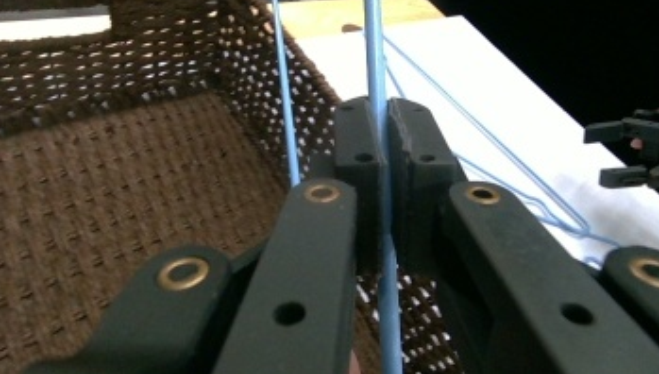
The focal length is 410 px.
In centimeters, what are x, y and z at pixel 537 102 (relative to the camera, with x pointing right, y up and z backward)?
(33.2, 13.4, -62.9)

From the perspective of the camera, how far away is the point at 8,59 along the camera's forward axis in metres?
0.28

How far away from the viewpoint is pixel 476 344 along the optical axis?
0.07 meters

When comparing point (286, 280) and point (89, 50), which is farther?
point (89, 50)

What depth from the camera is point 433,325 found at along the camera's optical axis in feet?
0.86

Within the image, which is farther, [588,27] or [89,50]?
[588,27]

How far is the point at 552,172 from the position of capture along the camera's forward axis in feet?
1.72

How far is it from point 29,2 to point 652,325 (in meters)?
0.33

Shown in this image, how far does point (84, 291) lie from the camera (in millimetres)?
262

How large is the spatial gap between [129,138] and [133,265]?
0.359 feet

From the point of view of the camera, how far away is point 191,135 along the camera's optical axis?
35.7cm

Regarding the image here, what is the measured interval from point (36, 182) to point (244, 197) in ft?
0.46

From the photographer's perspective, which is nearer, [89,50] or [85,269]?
[85,269]

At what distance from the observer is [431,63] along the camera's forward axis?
58.1 centimetres

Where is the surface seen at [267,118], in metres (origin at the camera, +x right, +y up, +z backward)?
(-0.052, 0.058, -0.346)

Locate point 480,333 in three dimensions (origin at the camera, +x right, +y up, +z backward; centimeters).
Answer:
(2.7, -2.6, -7.2)

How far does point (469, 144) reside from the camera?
0.50 m

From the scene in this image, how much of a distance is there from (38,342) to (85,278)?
4.1cm

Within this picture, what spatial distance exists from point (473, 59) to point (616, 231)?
0.33m

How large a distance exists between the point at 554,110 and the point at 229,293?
700 millimetres

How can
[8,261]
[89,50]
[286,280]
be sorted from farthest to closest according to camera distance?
[89,50]
[8,261]
[286,280]

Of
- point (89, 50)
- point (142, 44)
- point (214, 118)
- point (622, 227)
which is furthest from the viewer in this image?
point (622, 227)

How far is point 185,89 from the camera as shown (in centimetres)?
38.2
